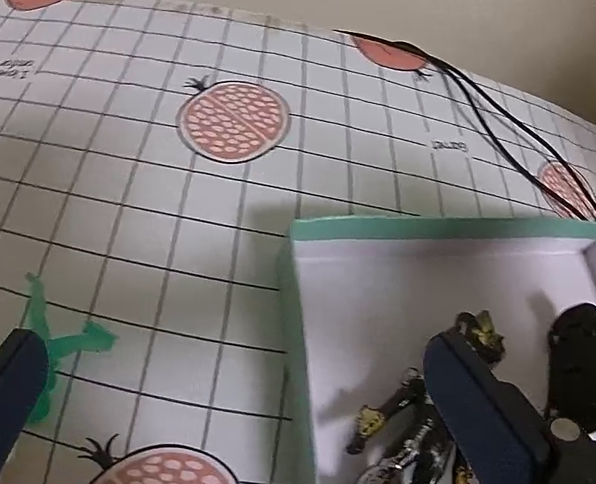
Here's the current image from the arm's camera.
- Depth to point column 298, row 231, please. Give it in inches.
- Maybe 7.6 in.
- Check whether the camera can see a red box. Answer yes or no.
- No.
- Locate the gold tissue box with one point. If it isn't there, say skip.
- skip
